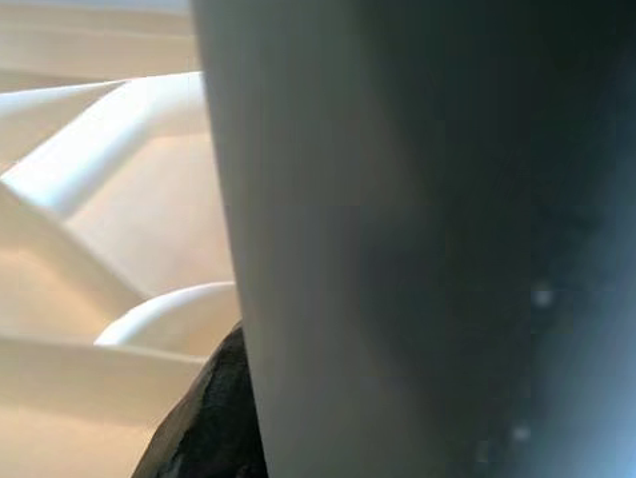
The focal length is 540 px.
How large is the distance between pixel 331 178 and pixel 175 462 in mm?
36

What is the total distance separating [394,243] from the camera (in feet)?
0.161

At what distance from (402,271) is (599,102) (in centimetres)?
2.2

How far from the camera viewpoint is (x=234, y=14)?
48 mm

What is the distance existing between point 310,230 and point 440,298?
0.55 inches

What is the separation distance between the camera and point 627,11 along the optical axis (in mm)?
38

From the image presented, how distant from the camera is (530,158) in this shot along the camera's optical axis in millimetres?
43

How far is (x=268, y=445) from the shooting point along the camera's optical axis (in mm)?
58

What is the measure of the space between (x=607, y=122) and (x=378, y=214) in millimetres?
20

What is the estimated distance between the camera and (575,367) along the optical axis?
5.1 cm

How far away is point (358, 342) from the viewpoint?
5.5cm

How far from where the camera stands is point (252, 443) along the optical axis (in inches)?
2.34

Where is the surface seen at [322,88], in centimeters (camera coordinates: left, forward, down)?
(0.0, 4.6, -1.3)

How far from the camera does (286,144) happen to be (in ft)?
0.163

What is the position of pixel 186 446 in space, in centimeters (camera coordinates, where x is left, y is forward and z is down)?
(1.5, 6.0, 2.3)

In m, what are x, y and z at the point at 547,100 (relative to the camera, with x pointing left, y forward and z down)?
(-0.018, 0.041, -0.011)
